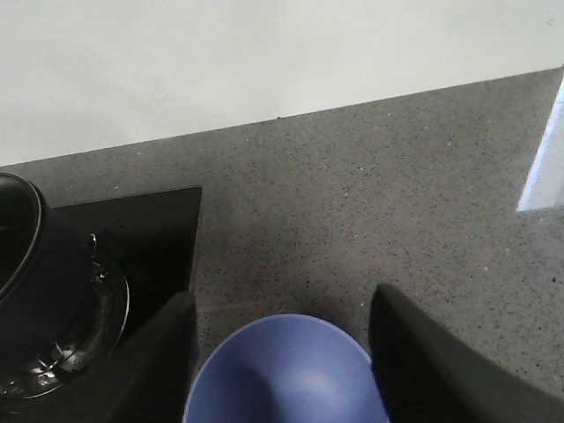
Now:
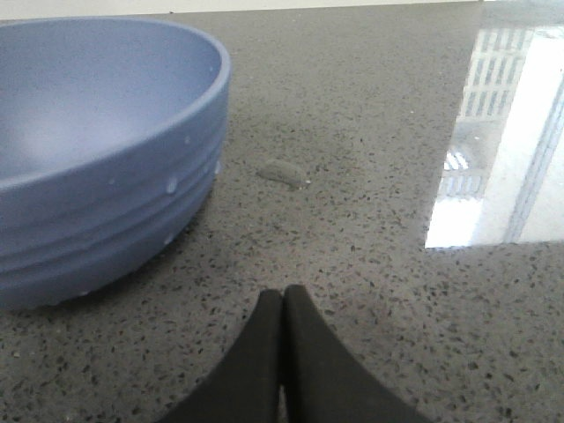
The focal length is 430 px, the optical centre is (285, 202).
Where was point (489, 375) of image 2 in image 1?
out of view
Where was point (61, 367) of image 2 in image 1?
out of view
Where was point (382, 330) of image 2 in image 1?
out of view
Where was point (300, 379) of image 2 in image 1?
on the gripper
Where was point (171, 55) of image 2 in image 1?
[340, 343]
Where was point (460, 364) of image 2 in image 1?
out of view
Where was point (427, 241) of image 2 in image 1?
out of view
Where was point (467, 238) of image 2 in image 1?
out of view
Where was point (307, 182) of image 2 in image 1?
hidden
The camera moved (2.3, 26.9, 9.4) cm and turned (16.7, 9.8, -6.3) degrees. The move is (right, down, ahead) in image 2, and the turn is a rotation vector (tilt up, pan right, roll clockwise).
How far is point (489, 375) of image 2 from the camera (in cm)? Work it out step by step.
In image 1: out of view, so can't triangulate
Depth ≈ 13.5 cm
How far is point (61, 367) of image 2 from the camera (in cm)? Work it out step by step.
In image 1: out of view, so can't triangulate
Depth ≈ 14.0 cm
